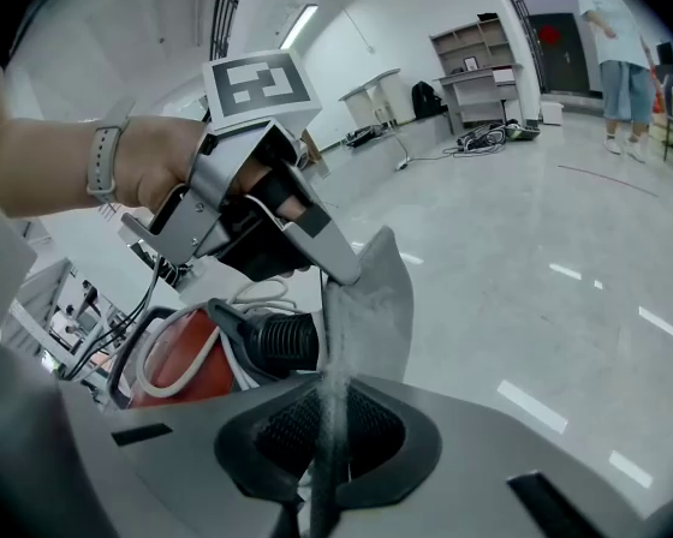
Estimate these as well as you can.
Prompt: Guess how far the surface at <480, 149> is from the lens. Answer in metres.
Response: Maybe 1.163 metres.

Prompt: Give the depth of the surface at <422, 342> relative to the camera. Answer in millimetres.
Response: Maybe 425 millimetres.

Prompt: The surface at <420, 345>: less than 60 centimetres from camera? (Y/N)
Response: Y

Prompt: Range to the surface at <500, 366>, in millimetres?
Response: Estimated at 287 millimetres.

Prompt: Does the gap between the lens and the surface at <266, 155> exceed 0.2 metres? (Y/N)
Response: N

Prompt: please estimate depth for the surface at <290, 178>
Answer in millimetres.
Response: The depth is 116 millimetres.

